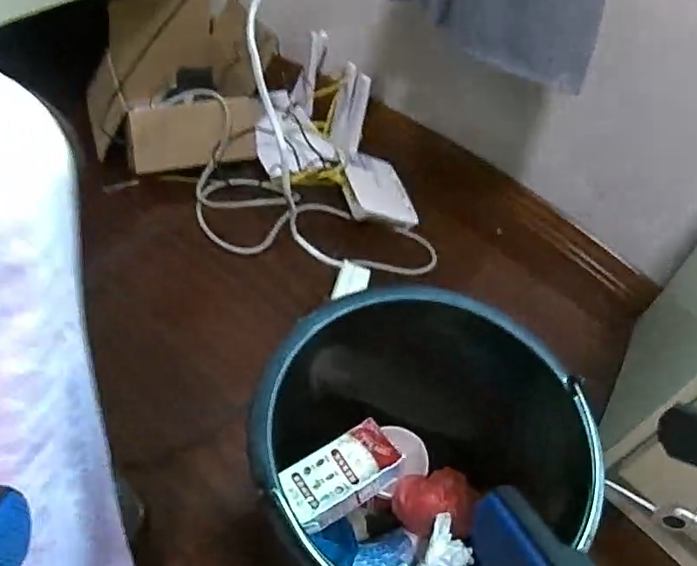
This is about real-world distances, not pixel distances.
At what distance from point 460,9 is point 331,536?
0.598 metres

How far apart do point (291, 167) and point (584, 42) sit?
0.480 m

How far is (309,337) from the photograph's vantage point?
0.346 m

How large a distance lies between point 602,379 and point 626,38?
1.614ft

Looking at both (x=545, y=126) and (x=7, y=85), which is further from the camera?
(x=545, y=126)

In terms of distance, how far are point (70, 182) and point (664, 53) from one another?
2.537 feet

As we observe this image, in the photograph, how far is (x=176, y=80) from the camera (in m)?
0.909

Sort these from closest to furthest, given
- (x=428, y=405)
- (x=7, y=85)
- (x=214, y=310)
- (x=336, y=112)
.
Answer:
(x=7, y=85), (x=428, y=405), (x=214, y=310), (x=336, y=112)

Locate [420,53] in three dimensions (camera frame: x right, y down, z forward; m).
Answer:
(0.132, -0.385, 0.840)

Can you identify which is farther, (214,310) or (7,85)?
(214,310)

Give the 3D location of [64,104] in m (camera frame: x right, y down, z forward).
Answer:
(-0.516, -0.353, 0.865)

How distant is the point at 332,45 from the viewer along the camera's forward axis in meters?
0.922

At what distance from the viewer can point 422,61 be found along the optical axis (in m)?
0.848

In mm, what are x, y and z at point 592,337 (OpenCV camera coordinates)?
(390, 75, 782)

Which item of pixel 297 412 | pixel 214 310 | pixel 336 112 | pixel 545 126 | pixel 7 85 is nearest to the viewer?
pixel 7 85

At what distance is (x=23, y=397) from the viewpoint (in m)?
0.141

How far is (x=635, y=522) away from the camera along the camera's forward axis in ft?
1.867

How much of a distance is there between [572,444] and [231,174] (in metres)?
0.639

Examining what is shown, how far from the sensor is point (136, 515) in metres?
0.375

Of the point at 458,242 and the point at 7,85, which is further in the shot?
the point at 458,242

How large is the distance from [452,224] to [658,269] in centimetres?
36.1

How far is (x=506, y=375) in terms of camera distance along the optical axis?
41.6 cm

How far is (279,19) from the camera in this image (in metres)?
0.947
